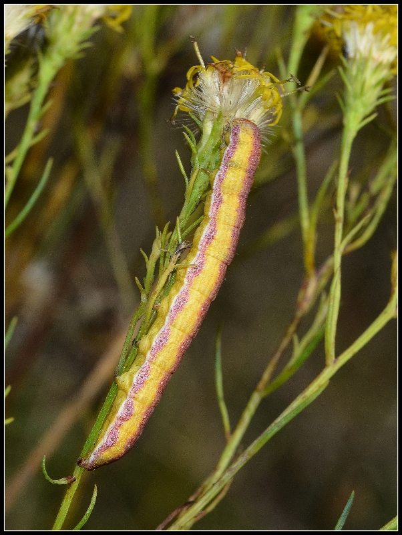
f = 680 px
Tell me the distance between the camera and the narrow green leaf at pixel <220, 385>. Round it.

approx. 3 inches

